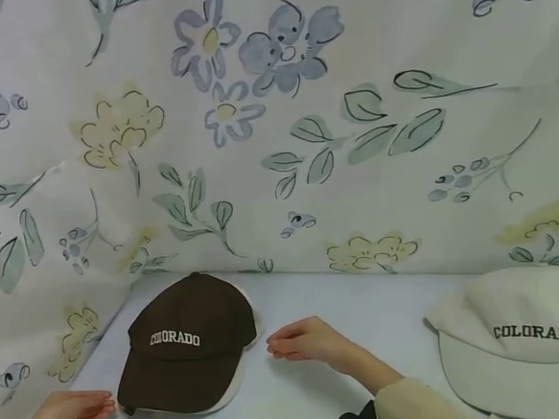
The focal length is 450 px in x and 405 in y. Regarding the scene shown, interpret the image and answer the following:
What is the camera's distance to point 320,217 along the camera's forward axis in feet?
2.228

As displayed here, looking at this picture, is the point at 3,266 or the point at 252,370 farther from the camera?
the point at 252,370

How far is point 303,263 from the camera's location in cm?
76.0

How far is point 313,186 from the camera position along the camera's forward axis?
0.640 metres

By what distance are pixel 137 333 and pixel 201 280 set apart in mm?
130

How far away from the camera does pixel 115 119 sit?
21.79 inches

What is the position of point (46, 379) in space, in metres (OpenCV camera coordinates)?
(-0.311, 0.251, 0.541)

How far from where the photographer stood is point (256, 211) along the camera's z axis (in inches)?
27.40

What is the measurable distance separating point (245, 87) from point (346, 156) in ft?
0.524

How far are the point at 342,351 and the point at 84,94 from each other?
0.452 metres

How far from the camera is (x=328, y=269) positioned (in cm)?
75.8

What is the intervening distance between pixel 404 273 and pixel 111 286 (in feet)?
1.573

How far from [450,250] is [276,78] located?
1.245ft

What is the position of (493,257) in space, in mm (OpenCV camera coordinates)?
(307, 80, 700)

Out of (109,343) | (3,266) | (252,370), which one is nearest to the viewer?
(3,266)

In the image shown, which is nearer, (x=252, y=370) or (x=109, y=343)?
(x=252, y=370)

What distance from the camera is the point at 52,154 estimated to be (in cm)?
54.1

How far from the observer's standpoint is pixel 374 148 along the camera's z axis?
600mm

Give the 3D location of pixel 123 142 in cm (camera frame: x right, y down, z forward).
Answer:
(-20.1, -9.7, 57.1)

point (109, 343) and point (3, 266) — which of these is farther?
point (109, 343)

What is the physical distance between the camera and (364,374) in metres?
0.459

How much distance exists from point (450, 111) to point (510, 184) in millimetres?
137

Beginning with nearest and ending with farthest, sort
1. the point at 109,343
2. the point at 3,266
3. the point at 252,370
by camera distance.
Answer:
the point at 3,266 → the point at 252,370 → the point at 109,343
